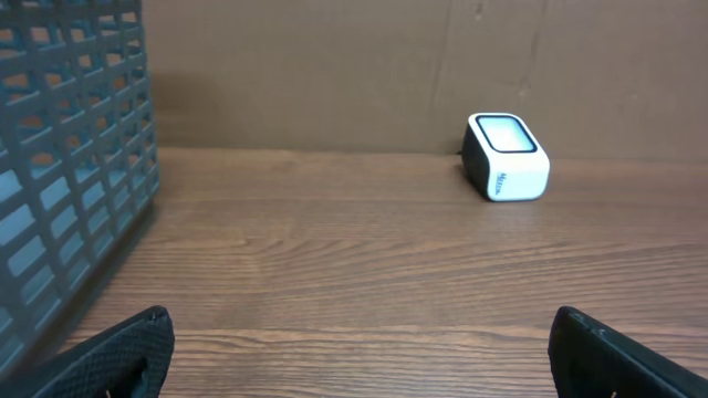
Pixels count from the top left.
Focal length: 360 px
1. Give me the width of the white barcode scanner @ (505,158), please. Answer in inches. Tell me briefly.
The true width of the white barcode scanner @ (505,158) is 4.6 in.
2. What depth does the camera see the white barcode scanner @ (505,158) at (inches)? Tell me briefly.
In this image, the depth of the white barcode scanner @ (505,158) is roughly 18.7 in.
